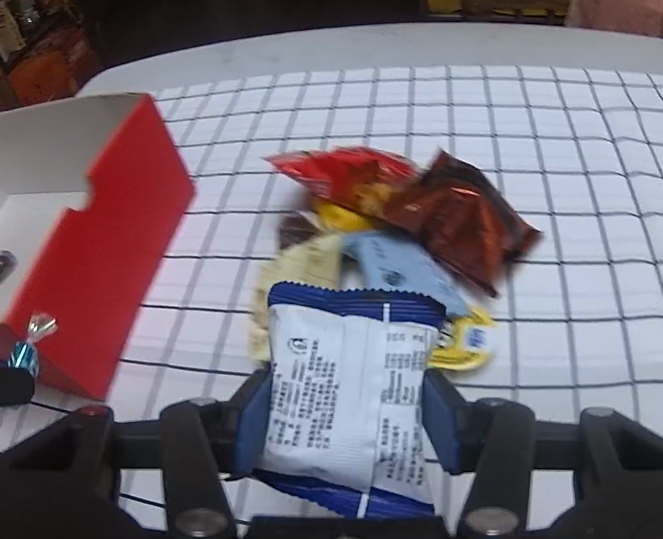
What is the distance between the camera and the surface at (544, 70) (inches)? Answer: 18.2
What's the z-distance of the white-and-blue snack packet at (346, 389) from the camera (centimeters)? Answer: 14.3
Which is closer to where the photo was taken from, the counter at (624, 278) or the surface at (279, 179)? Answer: counter at (624, 278)
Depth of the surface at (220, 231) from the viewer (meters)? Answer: 0.392
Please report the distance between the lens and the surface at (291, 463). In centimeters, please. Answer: 13.2
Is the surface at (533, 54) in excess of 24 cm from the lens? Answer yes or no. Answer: yes
